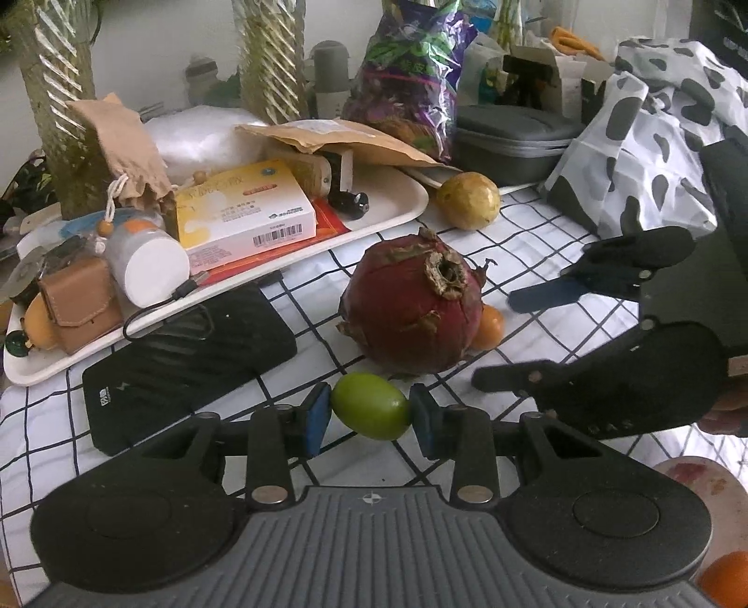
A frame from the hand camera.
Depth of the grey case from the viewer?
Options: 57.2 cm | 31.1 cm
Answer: 31.1 cm
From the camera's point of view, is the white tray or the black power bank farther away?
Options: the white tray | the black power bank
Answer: the white tray
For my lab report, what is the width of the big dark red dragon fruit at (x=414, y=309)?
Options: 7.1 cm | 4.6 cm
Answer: 7.1 cm
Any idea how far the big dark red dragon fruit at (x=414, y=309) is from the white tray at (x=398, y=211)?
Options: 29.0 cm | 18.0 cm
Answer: 18.0 cm
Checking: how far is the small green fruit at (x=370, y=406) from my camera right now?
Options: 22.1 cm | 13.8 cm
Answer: 13.8 cm
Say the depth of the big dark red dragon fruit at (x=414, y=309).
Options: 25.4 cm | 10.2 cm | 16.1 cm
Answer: 16.1 cm
